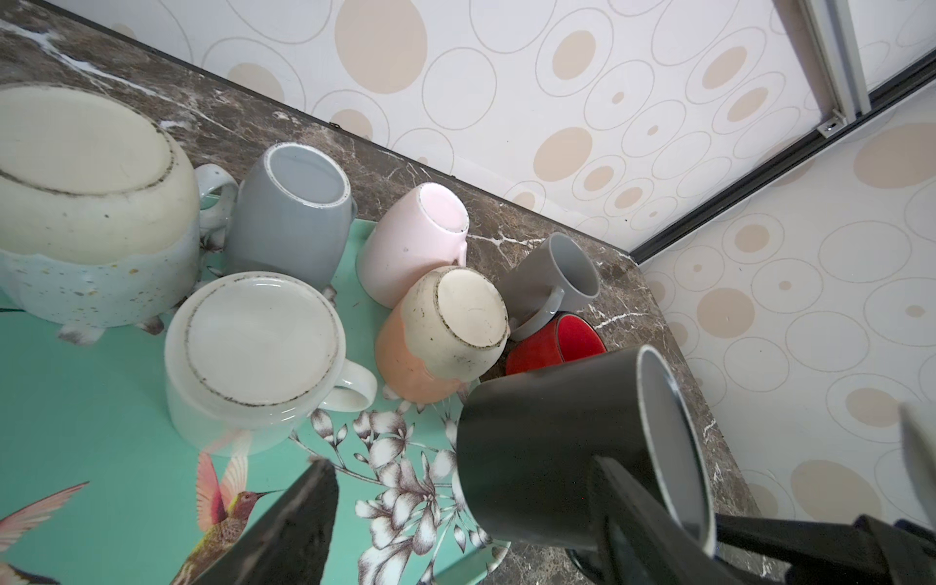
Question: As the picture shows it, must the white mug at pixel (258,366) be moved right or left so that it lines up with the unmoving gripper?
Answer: right

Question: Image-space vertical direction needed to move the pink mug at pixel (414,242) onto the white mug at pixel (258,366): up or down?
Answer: down

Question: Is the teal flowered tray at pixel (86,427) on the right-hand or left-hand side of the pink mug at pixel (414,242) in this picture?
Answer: left

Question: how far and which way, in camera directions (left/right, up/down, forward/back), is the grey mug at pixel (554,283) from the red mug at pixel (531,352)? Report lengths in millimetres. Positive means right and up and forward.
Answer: (21, 68, -12)

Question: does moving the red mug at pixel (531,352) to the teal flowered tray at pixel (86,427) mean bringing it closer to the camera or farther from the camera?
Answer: closer

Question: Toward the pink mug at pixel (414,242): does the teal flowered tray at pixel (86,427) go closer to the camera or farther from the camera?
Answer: farther

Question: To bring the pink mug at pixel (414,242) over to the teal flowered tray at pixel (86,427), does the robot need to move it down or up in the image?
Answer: down

